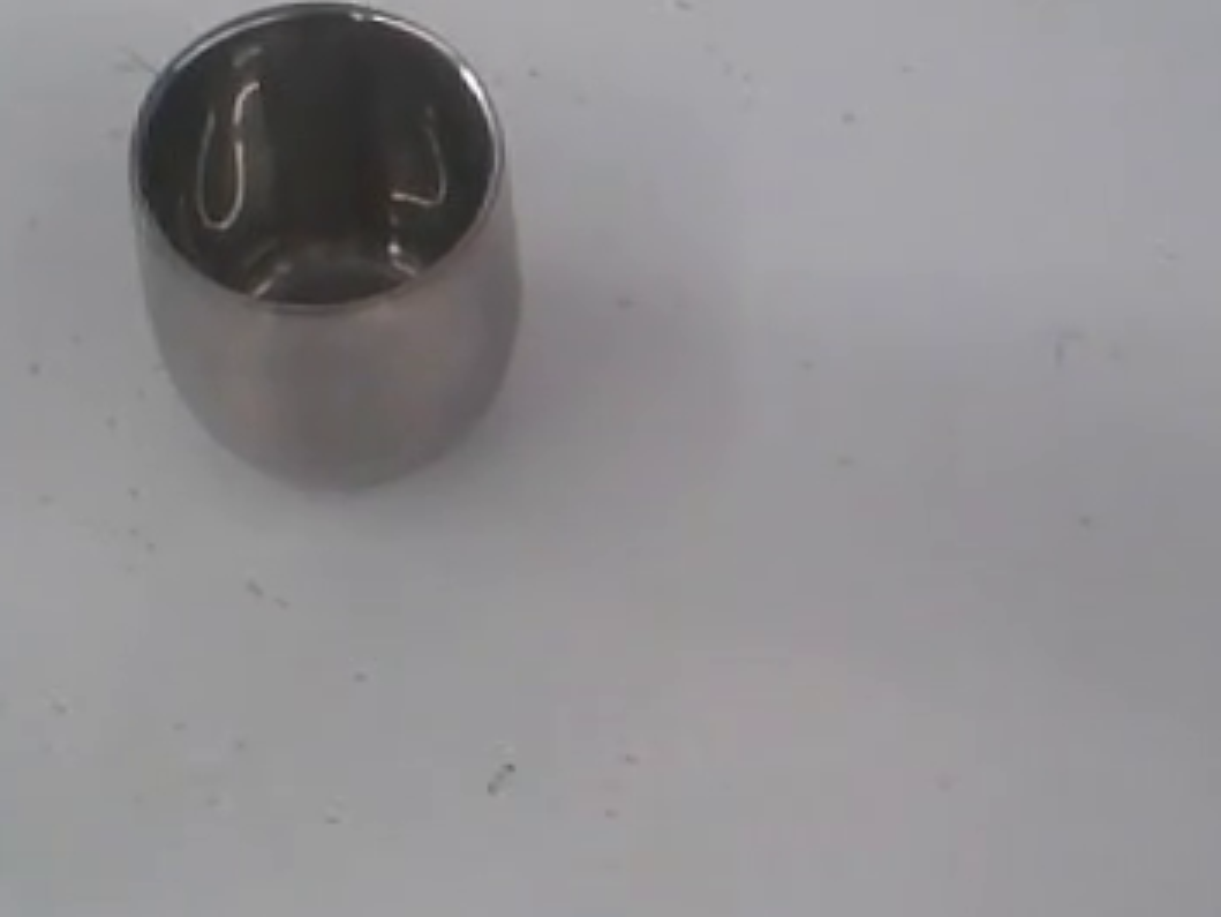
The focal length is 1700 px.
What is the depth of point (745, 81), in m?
0.410
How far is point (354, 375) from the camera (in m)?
0.314
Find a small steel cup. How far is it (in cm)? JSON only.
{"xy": [319, 160], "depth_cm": 34.4}
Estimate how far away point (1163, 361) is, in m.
0.379
